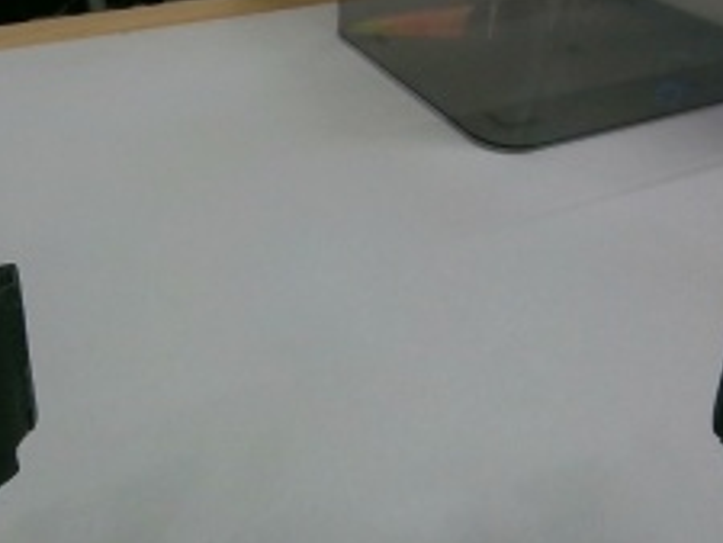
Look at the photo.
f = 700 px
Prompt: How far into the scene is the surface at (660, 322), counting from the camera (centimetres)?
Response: About 23.2 centimetres

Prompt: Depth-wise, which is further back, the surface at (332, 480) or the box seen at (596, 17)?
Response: The box seen at (596, 17)

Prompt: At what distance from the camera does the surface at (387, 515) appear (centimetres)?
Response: About 17.1 centimetres

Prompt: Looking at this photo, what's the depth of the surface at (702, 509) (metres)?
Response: About 0.179 metres

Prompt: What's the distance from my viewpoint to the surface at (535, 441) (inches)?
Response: About 7.5 inches

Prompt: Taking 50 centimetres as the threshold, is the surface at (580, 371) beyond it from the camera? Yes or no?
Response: No

